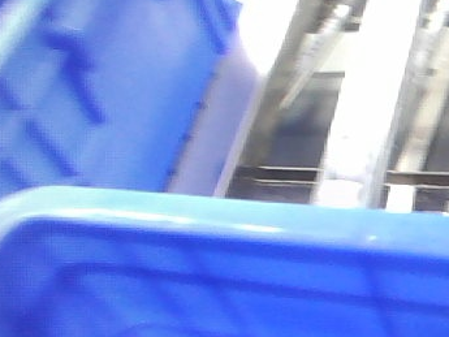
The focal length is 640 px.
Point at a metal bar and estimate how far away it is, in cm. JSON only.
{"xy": [376, 81], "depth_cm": 46.4}
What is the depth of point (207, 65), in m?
0.478
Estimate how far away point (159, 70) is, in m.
0.418
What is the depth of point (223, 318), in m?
0.264
